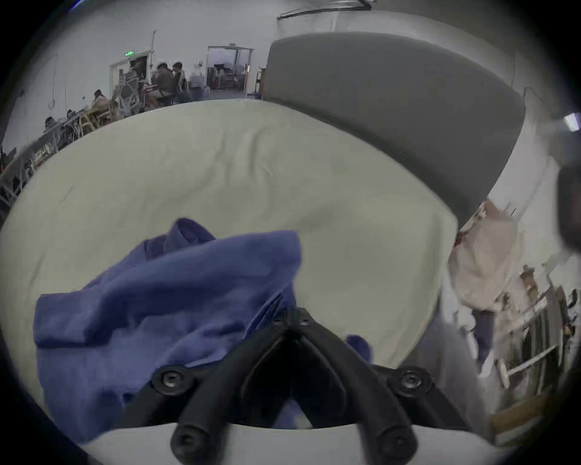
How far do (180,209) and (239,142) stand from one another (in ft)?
0.825

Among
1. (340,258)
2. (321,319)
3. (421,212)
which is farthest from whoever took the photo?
(421,212)

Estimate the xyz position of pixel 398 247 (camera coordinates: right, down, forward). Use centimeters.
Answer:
(16.3, 2.1, 23.0)

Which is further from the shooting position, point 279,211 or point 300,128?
point 300,128

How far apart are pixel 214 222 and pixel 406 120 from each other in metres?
0.659

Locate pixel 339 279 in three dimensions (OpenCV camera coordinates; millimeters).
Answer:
(54, 52, 184)

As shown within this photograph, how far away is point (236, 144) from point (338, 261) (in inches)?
13.14

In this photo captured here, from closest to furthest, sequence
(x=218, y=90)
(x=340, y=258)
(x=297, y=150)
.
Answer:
(x=340, y=258)
(x=297, y=150)
(x=218, y=90)

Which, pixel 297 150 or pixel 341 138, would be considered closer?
pixel 297 150

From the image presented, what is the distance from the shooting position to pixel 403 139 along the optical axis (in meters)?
0.462

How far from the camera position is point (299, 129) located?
0.524 metres

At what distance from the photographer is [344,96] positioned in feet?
1.873

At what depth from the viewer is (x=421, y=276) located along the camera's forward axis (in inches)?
8.01

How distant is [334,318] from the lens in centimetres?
15.8

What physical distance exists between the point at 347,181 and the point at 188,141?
38.9 cm

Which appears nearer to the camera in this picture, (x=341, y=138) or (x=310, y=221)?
(x=310, y=221)

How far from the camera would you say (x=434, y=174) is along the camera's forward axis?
417mm

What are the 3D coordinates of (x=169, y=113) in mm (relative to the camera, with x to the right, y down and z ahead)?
(-613, -604, 585)

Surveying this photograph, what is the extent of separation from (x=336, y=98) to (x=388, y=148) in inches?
13.50

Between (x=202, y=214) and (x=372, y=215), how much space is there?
9.94 inches

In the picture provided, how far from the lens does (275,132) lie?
0.450 metres

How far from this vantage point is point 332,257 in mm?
200

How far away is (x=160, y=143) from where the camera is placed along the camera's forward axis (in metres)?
0.320
